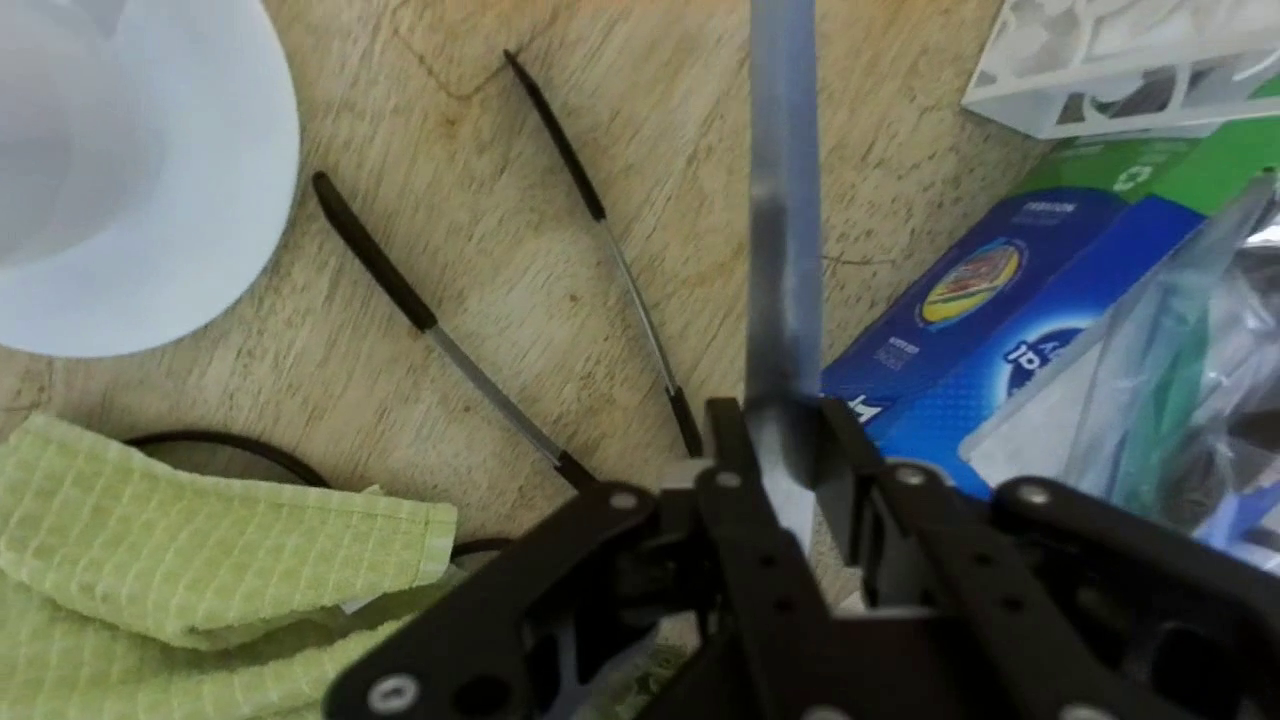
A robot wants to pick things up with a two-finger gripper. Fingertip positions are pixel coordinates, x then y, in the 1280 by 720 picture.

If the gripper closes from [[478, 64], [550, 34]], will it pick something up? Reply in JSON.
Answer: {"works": false, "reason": "slips"}

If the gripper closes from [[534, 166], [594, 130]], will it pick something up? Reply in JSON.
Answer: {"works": true}

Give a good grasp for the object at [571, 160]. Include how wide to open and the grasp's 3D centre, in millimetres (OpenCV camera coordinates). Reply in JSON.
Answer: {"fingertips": [[530, 158], [591, 124]], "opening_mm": 28, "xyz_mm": [-33, -88, 286]}

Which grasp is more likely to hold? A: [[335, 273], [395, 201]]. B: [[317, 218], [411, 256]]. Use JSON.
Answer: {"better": "A", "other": "finger_hits_object"}

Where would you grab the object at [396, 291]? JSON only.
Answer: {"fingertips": [[349, 275], [408, 228]]}

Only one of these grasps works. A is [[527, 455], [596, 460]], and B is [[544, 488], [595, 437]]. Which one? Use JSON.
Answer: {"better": "B", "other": "slips"}

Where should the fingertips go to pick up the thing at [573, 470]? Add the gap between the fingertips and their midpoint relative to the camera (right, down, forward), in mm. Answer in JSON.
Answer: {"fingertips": [[542, 484], [581, 431]], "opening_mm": 30, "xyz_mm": [-36, 40, 317]}

